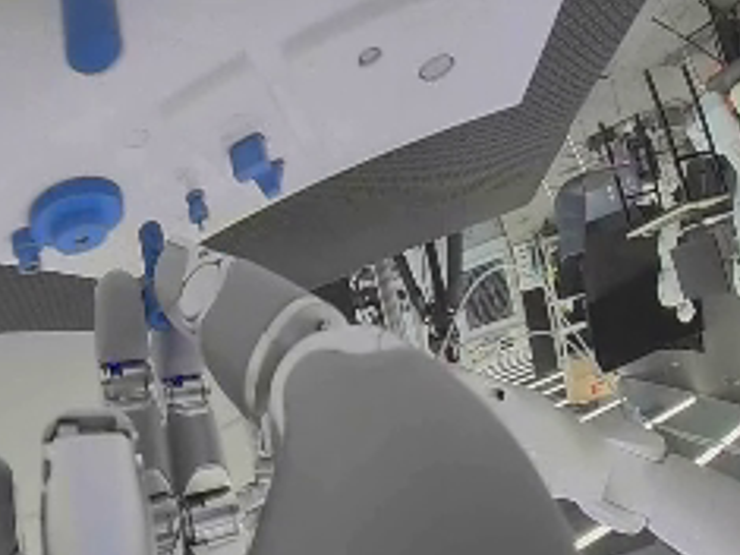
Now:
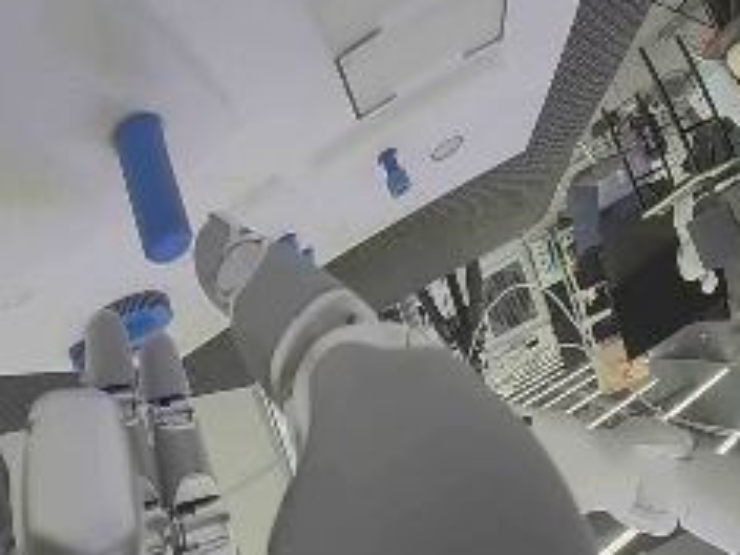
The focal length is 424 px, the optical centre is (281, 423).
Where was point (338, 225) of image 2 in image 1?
[313, 139]
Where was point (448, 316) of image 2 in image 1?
[425, 291]
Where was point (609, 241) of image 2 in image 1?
[592, 255]
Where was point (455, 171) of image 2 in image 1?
[443, 106]
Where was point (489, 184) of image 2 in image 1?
[475, 142]
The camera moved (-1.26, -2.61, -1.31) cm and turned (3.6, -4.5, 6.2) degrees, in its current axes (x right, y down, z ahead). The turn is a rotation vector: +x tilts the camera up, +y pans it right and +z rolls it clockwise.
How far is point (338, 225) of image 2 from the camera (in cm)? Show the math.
Same point in image 1: (313, 139)
Lens distortion: too large to triangulate
Estimated depth ≈ 28.6 cm
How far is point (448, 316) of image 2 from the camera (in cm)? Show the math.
Same point in image 1: (425, 291)
Lens distortion: too large to triangulate
Estimated depth ≈ 78.1 cm
